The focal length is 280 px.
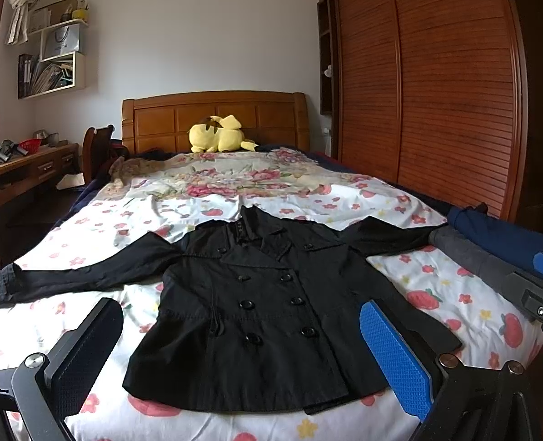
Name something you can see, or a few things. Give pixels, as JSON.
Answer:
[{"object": "black coat", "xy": [266, 310]}]

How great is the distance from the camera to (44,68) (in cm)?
125.6

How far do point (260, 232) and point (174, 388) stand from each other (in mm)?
340

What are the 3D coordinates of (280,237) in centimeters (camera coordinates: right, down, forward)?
(1.5, 3.0, 50.2)

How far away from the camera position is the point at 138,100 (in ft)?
5.341

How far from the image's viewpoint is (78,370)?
0.201 ft

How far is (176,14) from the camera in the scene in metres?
1.573

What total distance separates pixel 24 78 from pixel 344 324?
2.073 meters

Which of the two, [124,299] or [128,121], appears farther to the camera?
[128,121]

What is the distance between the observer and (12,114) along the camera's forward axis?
3.710 ft

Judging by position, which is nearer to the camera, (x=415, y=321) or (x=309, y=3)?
(x=415, y=321)

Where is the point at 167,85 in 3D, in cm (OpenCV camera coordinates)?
(-69.7, -93.7, 172.4)

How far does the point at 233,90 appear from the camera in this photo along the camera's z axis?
183.2cm

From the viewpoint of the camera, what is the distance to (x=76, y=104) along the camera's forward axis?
61.49 inches

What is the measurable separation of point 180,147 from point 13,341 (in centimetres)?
170.8

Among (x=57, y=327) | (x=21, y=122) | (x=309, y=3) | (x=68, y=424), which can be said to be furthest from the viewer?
(x=309, y=3)

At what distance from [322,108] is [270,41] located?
24.77 inches

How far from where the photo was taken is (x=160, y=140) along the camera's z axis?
1.721m
